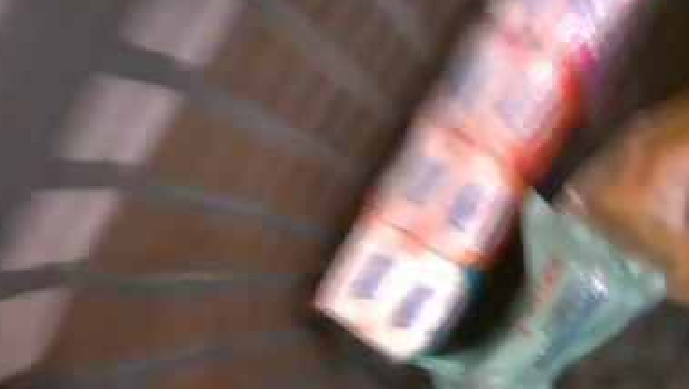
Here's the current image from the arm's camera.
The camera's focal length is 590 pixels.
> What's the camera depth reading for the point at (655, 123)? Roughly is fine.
Approximately 0.32 m.
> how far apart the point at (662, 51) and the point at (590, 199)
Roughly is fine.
Approximately 0.10 m.
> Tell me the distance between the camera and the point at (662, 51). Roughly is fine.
Approximately 0.33 m.
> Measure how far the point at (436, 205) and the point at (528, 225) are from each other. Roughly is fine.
Approximately 0.05 m.
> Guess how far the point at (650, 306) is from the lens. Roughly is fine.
Approximately 0.32 m.
